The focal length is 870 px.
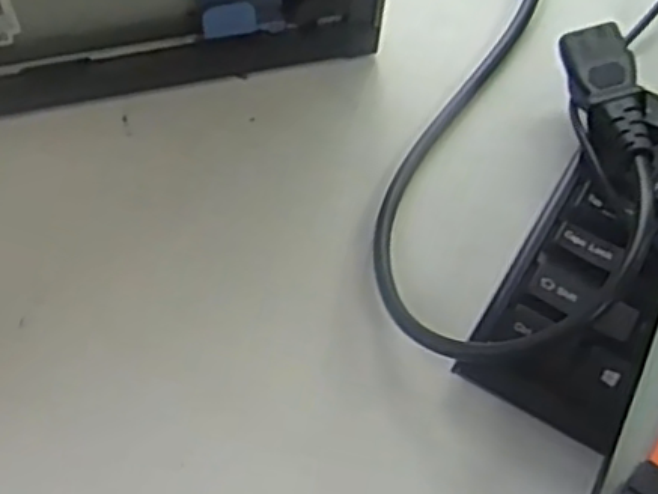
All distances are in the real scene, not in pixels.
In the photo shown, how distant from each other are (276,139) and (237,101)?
0.078ft

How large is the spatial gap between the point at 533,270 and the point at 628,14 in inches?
5.67

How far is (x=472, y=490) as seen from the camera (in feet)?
0.95

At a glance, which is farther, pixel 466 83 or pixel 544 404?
pixel 466 83

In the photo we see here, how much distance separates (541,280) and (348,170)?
9.0 centimetres

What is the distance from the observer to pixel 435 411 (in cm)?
30.8

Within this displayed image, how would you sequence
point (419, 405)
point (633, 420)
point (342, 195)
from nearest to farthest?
point (633, 420), point (419, 405), point (342, 195)

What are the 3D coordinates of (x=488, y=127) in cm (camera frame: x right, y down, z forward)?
(6.5, -4.9, 36.3)

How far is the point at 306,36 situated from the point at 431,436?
17.0cm

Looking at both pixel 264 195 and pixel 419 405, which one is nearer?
pixel 419 405

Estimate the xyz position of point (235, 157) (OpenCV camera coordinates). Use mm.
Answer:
(-38, -36, 356)

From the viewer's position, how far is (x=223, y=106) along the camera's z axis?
0.36m

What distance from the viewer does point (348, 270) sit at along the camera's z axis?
332 mm

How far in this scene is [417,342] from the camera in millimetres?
310

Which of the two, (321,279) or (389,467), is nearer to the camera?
(389,467)

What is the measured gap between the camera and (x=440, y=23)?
0.39 metres

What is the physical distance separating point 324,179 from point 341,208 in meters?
0.01

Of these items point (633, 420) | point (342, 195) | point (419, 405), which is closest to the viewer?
point (633, 420)

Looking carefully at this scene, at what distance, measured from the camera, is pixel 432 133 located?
0.36 meters

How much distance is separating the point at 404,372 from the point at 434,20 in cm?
16.2

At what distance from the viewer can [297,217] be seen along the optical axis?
34.5cm

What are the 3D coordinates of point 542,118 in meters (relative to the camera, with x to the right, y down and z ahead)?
(0.087, -0.052, 0.362)

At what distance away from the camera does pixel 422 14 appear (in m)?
0.39
